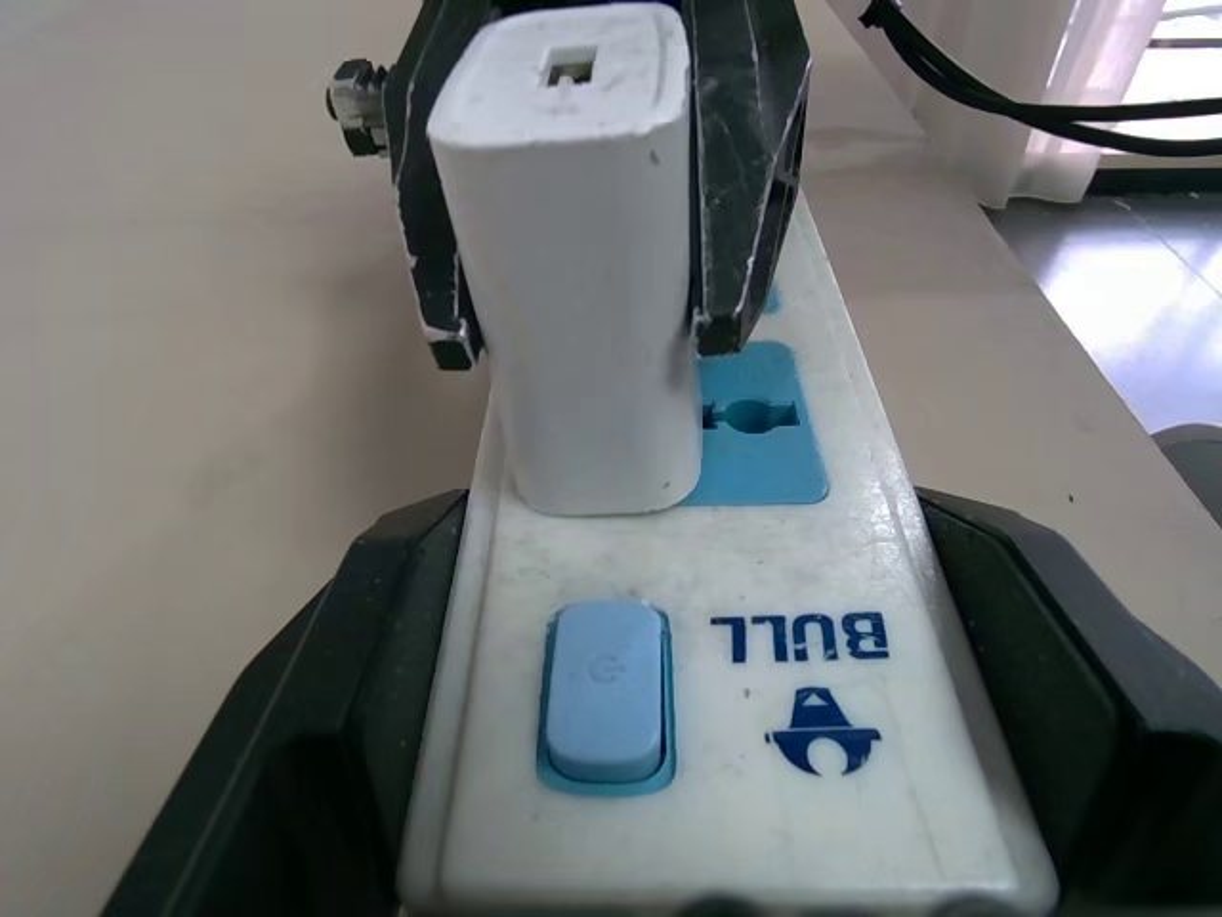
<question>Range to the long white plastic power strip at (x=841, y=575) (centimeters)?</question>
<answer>8.3 cm</answer>
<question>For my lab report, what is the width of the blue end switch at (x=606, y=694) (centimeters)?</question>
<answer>1.1 cm</answer>
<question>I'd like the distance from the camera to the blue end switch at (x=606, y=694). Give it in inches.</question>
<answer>2.8 in</answer>
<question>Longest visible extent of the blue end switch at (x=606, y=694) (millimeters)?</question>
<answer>18 mm</answer>
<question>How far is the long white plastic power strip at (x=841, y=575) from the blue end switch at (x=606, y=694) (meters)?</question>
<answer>0.030 m</answer>
